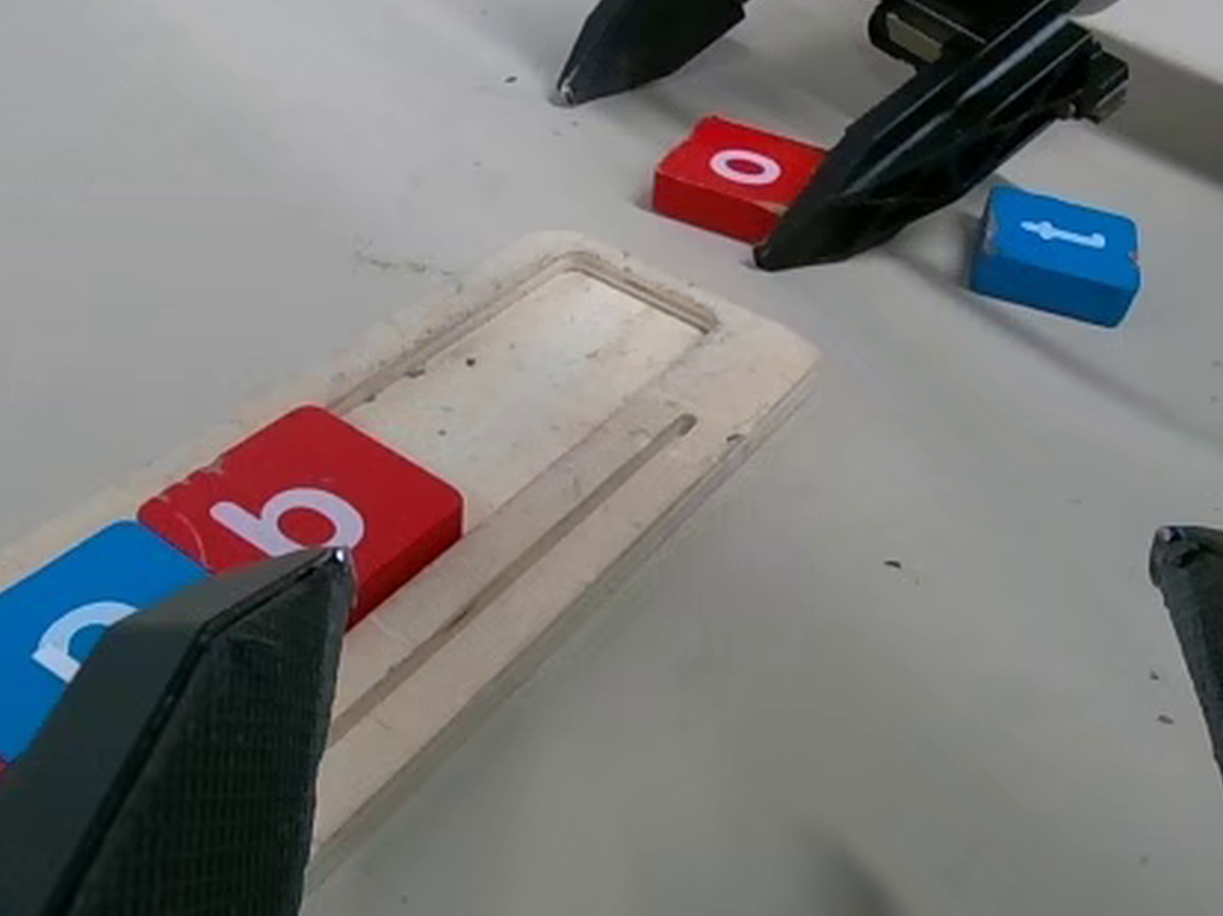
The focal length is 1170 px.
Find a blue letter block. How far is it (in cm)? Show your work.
Location: (1053, 255)
Edges: (978, 235), (1138, 277)
Span in pixels = √((1138 − 978)² + (277 − 235)²) = 165 px
Real span ≈ 3.2 cm
Distance from the camera = focal length × real span ÷ span in pixels = 1170 × 3.2 ÷ 165 = 22.7 cm
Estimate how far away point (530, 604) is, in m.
0.149
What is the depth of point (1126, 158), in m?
0.284
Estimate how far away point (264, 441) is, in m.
0.157
